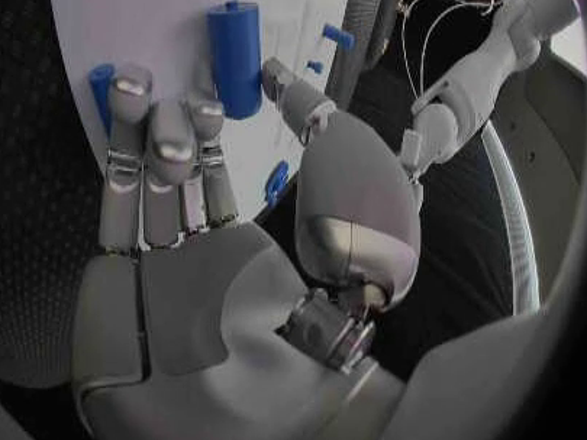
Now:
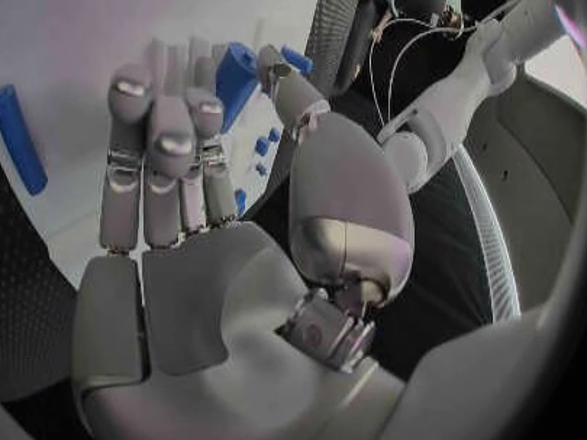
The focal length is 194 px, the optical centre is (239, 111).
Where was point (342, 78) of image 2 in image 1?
[373, 54]
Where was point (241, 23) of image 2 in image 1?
[286, 2]
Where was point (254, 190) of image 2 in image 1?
[292, 165]
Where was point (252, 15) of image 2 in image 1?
out of view
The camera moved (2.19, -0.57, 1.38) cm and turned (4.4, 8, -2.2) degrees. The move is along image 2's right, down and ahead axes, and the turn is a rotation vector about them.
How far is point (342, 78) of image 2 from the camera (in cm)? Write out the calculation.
Match in image 1: (373, 54)
Lens distortion: too large to triangulate
Depth ≈ 130.5 cm
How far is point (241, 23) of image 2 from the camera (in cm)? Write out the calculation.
Match in image 1: (286, 2)
Lens distortion: too large to triangulate
Depth ≈ 17.4 cm
